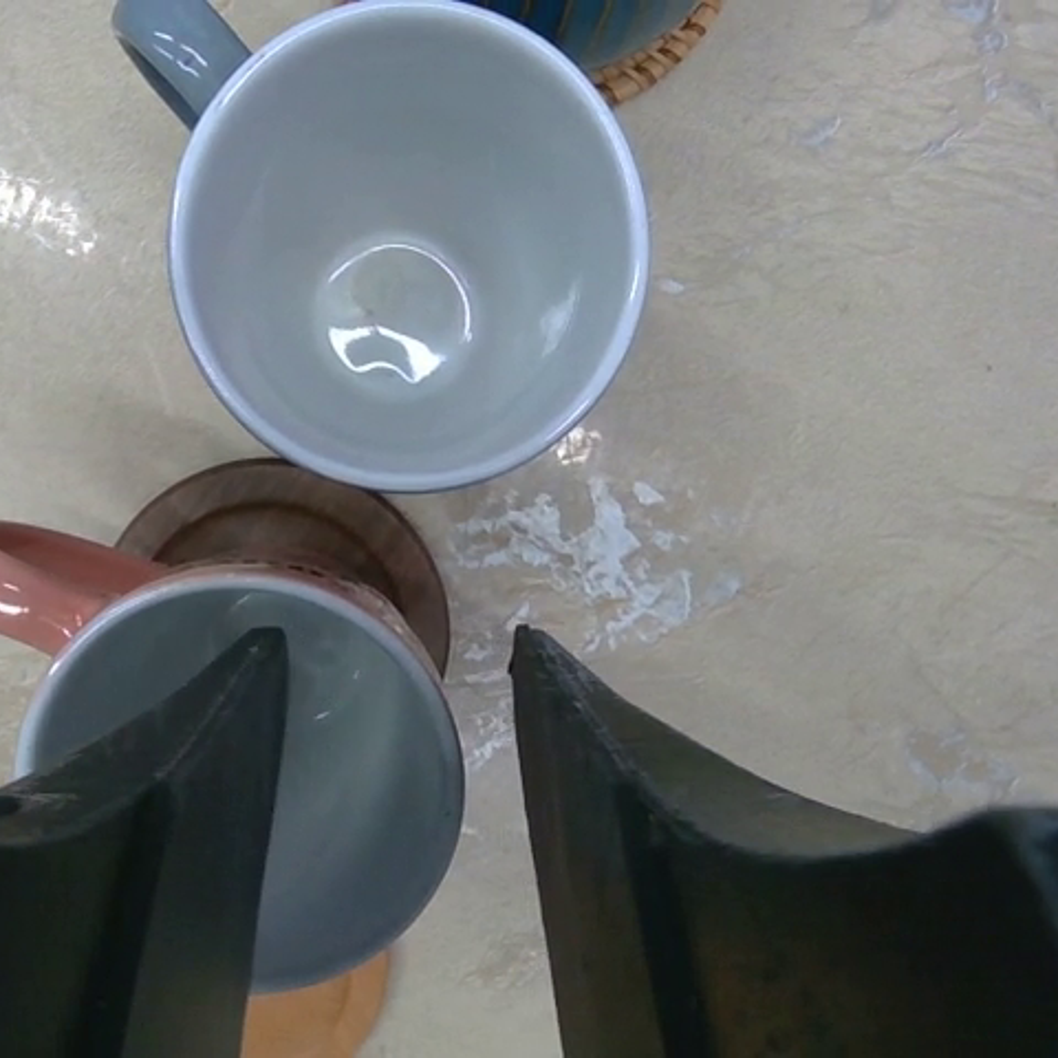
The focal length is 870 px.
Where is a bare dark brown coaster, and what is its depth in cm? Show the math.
Location: (252, 508)
Endpoints: (169, 491), (443, 596)
Span in pixels = sqrt((443 - 169)^2 + (596 - 491)^2) = 293 px
True span ≈ 7.2 cm
Depth = focal length * true span / span in pixels = 870 * 7.2 / 293 = 21.4 cm
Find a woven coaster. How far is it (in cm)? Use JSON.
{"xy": [635, 82], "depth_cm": 20.7}
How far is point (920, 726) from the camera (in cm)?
23.8
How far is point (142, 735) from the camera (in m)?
0.10
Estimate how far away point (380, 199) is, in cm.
18.0
